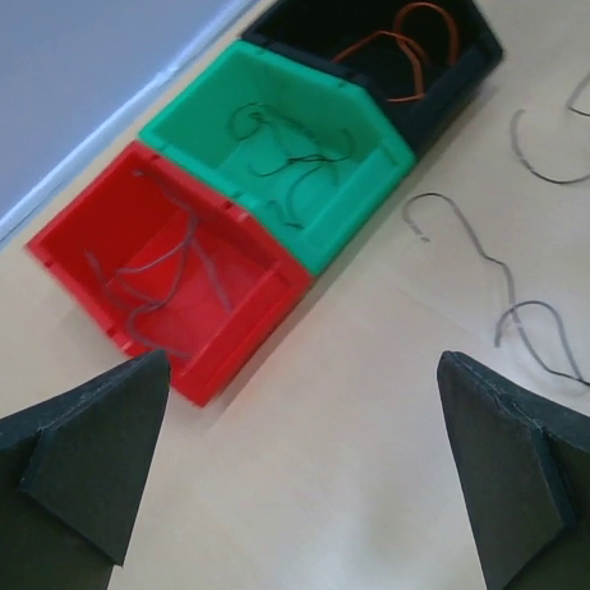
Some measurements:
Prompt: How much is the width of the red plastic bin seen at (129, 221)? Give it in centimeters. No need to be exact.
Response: 12

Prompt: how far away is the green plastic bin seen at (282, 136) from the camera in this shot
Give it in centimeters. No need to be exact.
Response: 45

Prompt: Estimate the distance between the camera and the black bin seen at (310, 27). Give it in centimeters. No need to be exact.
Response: 46

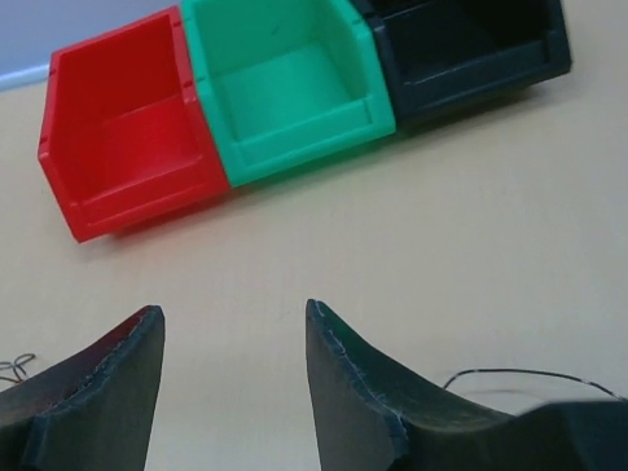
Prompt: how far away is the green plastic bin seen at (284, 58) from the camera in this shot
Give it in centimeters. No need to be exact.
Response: 47

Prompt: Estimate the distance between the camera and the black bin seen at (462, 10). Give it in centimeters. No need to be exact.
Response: 44

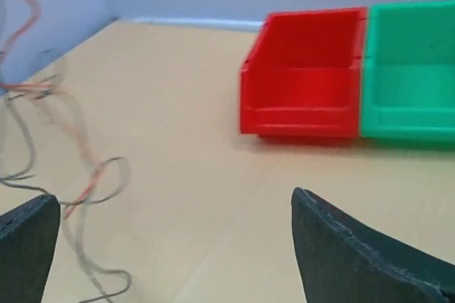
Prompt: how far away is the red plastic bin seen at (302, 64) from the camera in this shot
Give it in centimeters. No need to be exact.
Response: 58

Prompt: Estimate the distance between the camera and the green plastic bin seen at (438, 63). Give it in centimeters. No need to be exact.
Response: 51

